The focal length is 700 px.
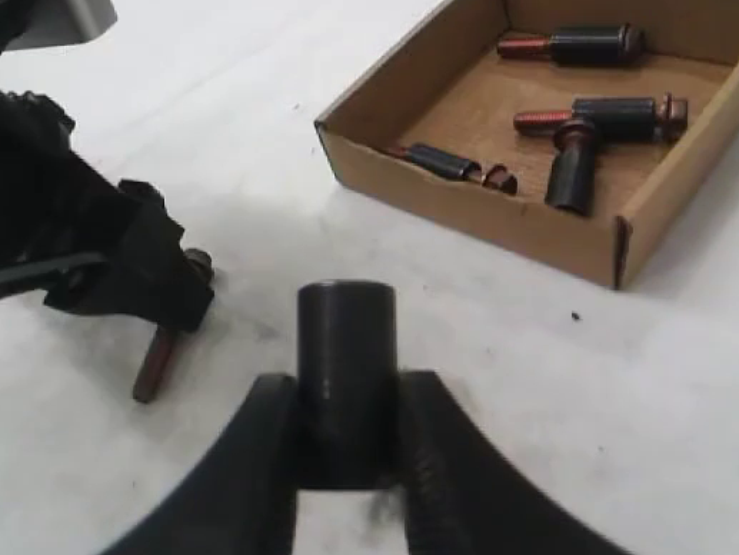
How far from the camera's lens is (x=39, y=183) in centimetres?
23.9

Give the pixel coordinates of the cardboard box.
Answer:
(458, 198)

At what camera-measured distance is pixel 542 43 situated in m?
0.372

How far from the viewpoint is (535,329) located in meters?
0.270

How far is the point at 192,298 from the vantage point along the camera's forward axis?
29.8 cm

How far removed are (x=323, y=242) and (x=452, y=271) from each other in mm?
66

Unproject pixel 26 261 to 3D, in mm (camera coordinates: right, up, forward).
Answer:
(-118, 6, 239)

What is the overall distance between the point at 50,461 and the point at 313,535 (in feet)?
0.391

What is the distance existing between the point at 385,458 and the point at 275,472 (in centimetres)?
2.8

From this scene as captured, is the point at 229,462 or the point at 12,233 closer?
the point at 229,462

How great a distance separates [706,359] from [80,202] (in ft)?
0.735

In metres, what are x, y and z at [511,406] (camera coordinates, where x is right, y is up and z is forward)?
(0.050, -0.045, 0.252)

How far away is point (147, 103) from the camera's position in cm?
45.6

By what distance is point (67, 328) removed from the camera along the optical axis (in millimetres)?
333

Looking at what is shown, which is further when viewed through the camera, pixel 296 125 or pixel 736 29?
pixel 296 125

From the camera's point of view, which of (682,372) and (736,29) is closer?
(682,372)

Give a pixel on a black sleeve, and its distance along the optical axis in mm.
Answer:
(346,339), 116 mm

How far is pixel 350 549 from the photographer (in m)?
0.234

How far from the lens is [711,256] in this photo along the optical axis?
272mm
